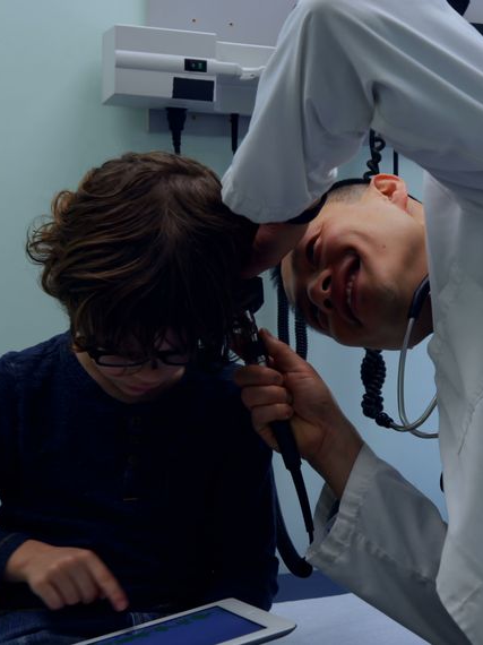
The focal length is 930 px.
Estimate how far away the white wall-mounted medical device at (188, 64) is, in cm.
196.5
